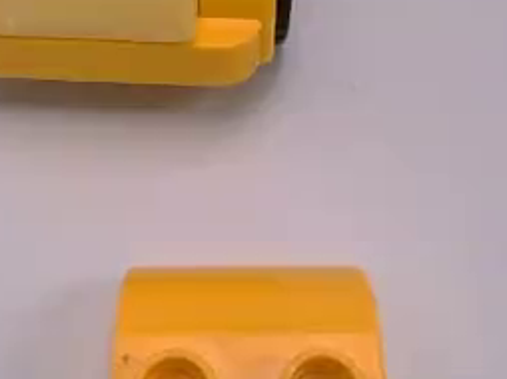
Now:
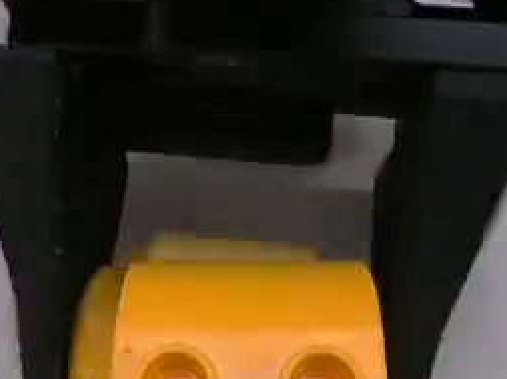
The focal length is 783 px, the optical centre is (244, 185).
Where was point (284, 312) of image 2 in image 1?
moved
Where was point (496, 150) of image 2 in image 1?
moved
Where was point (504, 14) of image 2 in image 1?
moved
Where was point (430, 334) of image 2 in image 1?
moved
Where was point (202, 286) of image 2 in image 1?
moved
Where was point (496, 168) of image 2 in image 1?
moved
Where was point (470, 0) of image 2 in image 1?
out of view
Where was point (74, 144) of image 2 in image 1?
moved
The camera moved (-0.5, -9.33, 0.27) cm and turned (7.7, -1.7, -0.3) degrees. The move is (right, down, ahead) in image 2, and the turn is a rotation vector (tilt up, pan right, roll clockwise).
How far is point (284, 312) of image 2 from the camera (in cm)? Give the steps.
Same point in image 1: it moved, so can't triangulate
Depth by eye ~ 9.2 cm
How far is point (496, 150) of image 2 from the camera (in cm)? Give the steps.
Same point in image 1: it moved, so can't triangulate
Depth by eye ~ 13.3 cm
